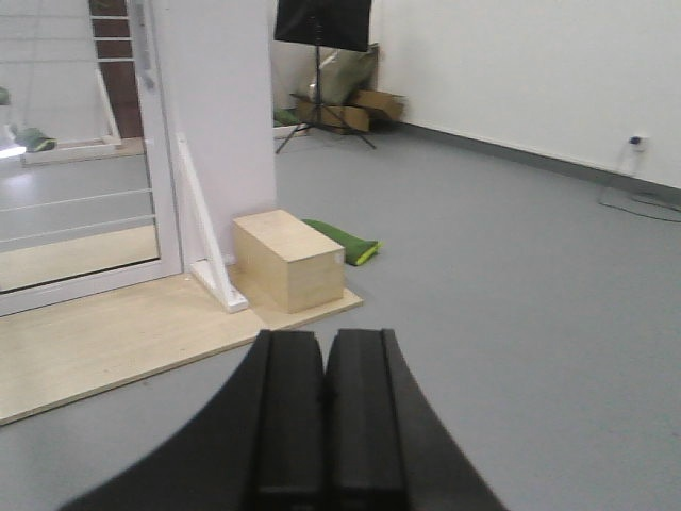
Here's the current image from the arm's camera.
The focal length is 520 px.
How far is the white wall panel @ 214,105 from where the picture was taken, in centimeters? 189.5 cm
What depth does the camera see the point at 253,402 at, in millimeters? 105 mm
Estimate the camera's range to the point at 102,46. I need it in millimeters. 1644 mm
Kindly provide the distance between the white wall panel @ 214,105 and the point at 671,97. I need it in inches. 105.0 in
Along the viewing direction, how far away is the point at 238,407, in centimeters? 10.3 cm
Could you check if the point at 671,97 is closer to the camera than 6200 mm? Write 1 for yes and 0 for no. 1
